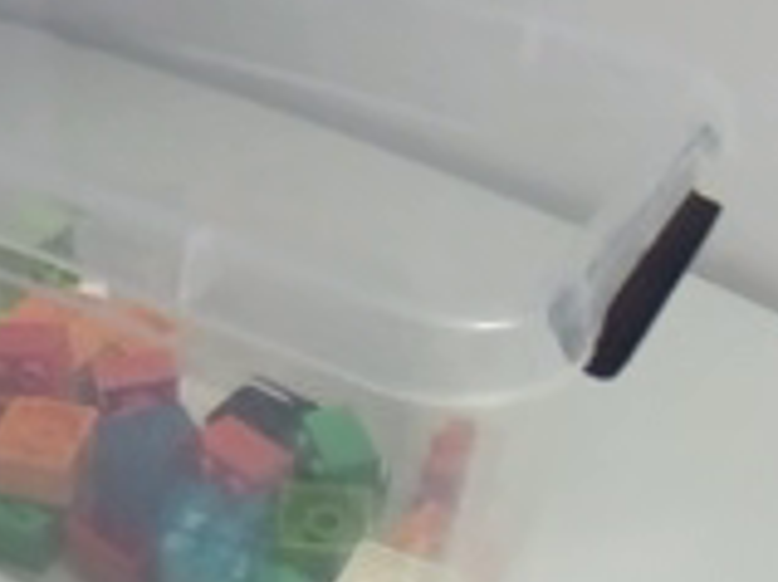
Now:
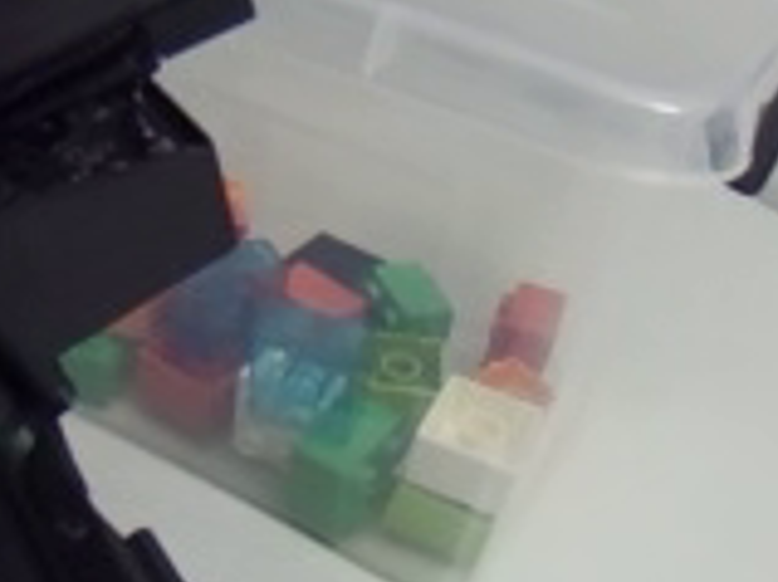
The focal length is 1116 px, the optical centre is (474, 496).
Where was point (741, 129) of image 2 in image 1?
[585, 316]
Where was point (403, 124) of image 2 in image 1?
[243, 337]
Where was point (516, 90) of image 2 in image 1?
[328, 315]
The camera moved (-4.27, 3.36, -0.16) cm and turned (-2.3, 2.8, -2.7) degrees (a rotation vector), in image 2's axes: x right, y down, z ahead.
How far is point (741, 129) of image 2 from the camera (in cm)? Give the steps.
In image 1: (585, 316)
Lens distortion: too large to triangulate
Estimated depth: about 21.9 cm
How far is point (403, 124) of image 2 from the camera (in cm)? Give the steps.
In image 1: (243, 337)
Lens distortion: too large to triangulate
Estimated depth: about 22.7 cm
